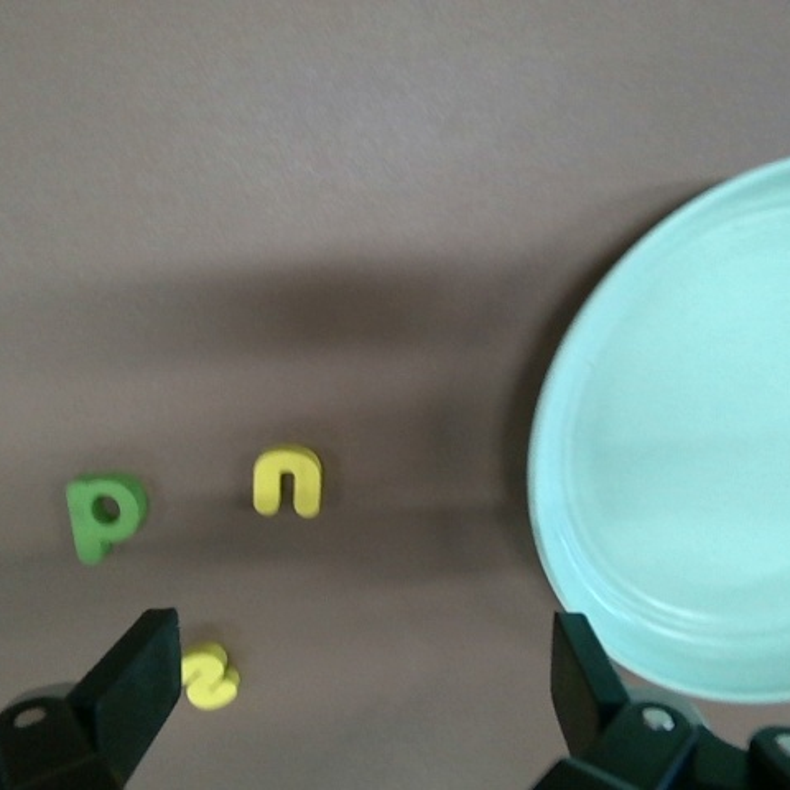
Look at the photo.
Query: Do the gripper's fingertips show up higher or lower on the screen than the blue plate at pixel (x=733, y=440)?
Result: lower
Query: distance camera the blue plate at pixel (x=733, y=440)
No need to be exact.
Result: 237 millimetres
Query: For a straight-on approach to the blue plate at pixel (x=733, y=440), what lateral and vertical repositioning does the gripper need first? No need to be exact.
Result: 131 millimetres to the right, 35 millimetres up
